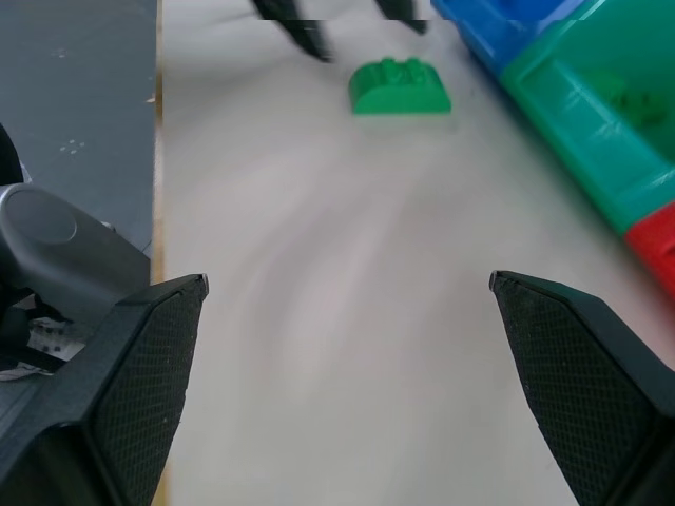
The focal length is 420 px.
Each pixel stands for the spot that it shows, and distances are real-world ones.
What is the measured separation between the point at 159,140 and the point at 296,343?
157 millimetres

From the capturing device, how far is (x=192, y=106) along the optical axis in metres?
0.269

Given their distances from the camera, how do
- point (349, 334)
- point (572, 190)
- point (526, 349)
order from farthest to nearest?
1. point (572, 190)
2. point (349, 334)
3. point (526, 349)

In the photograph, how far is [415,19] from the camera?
30.1 cm

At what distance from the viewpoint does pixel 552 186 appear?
220 millimetres

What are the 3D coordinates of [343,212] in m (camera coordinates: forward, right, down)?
(0.213, 0.006, -0.020)

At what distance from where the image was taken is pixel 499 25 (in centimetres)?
24.4

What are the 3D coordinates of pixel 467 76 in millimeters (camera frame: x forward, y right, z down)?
(288, 94, -122)

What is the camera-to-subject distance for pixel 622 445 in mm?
60

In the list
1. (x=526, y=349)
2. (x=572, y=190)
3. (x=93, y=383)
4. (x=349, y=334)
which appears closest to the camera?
(x=93, y=383)

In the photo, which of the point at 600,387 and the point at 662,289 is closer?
the point at 600,387

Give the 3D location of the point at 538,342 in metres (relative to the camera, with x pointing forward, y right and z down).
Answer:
(0.083, 0.041, 0.018)

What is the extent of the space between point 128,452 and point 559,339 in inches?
2.93

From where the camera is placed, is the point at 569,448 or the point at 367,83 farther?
the point at 367,83

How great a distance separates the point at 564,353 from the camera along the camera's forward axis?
7.4 cm

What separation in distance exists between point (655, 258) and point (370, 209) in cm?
12.3

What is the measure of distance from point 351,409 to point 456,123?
0.612 ft

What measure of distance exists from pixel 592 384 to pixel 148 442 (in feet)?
0.240

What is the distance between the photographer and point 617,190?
0.185m

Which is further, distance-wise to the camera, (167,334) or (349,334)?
(349,334)

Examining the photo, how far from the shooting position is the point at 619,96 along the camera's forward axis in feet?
0.804

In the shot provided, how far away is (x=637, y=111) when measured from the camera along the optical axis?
25.0cm
